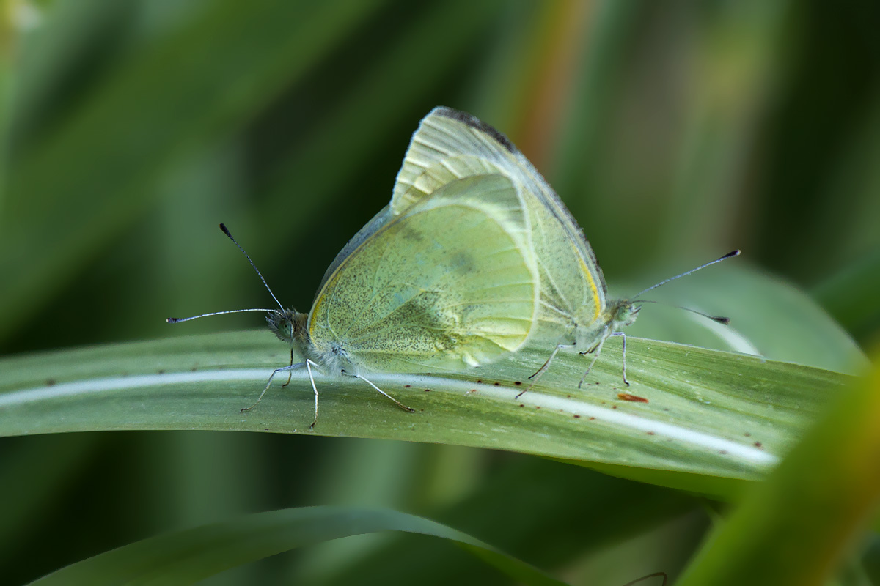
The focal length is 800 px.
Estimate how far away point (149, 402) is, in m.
0.063
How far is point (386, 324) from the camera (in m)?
0.077
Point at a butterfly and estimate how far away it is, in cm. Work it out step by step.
Pixel: (421, 290)
Opposite edges: (246, 409), (529, 237)
Span in pixels = sqrt((529 - 246)^2 + (409 - 237)^2) = 331 px
Physical span: about 3.1 cm
Distance = focal length * physical span / span in pixels = 800 * 3.1 / 331 = 7.5 cm
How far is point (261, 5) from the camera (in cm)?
8.5
